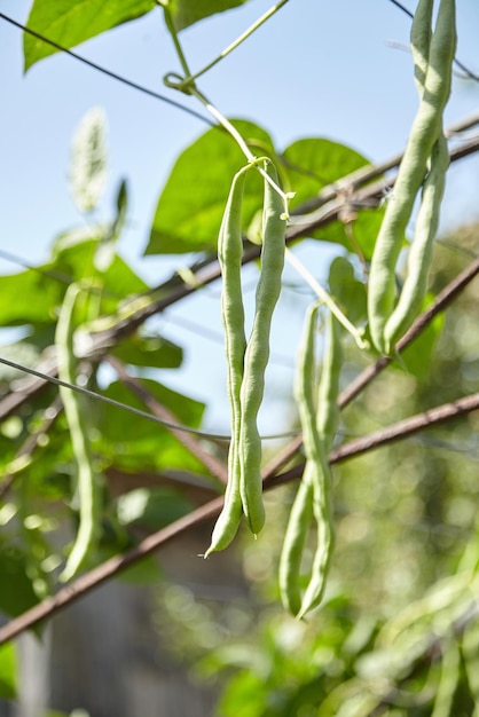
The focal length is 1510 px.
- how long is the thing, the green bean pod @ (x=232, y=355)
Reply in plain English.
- 5.8 inches, roughly.
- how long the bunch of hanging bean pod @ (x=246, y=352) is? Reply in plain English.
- Around 5.8 inches long.
